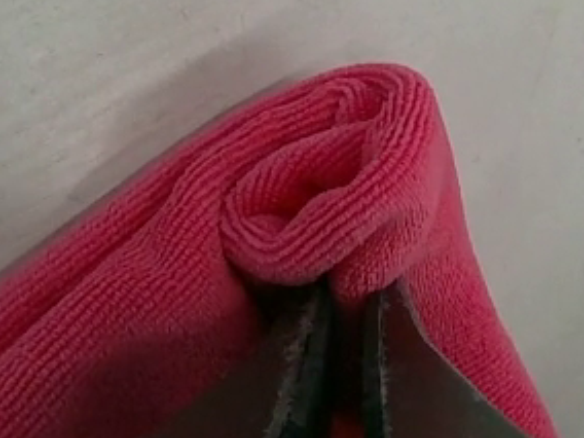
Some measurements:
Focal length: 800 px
Is the separation between the spot at pixel 85,253 and the camera under 0.057 m? (Y/N) Answer: N
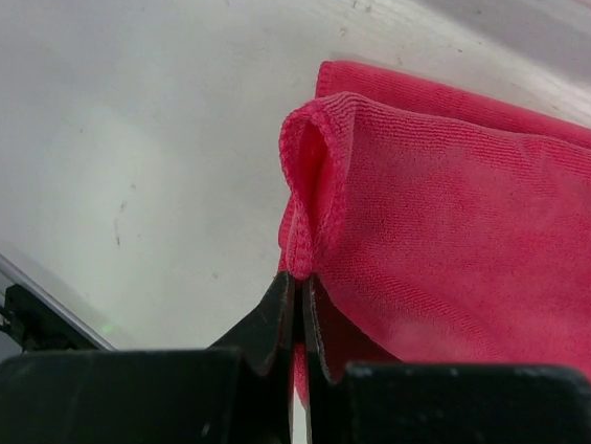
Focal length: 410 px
Is the separation between the spot at pixel 535,263 and the camera under 0.09 m? (Y/N) Answer: N
